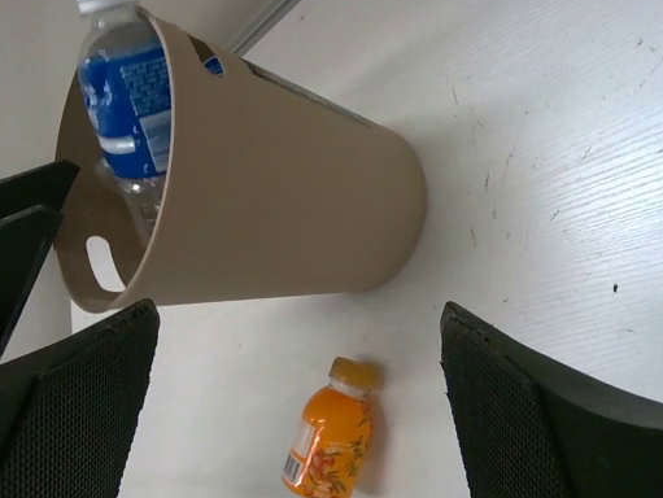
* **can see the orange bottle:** Yep.
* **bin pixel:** <283, 199>
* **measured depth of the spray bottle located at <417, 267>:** Spray bottle not visible.
